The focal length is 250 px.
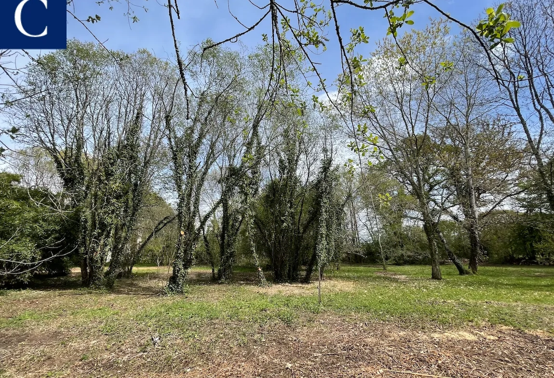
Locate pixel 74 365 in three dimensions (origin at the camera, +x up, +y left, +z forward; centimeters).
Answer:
(-227, 261, 328)

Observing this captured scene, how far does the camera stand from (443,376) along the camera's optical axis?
282 cm

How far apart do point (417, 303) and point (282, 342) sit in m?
4.17

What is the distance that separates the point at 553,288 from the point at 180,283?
12.5 metres

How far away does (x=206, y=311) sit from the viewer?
5.81m

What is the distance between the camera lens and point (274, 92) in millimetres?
2217

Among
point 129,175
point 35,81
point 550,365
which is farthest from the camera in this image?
point 129,175

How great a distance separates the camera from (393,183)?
17641mm

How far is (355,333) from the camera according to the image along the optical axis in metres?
4.17

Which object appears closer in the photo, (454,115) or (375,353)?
(375,353)

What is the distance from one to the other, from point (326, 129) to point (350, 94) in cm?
1039

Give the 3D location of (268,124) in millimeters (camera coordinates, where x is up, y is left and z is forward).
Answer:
(2908, 394, 11555)

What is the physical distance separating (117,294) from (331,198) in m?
9.04

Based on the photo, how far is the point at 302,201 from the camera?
11.9m

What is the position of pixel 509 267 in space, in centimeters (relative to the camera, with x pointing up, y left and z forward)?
(-549, -1637, 1791)

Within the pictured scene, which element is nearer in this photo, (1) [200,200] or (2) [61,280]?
(1) [200,200]

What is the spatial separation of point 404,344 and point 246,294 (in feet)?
18.4

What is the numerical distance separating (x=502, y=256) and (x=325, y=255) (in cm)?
1801

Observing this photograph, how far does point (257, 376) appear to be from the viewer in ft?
9.62

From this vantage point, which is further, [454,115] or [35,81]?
[454,115]

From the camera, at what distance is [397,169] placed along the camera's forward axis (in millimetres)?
12406

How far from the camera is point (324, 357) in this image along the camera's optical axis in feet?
11.0

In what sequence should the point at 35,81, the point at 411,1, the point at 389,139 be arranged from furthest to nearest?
the point at 389,139 → the point at 35,81 → the point at 411,1
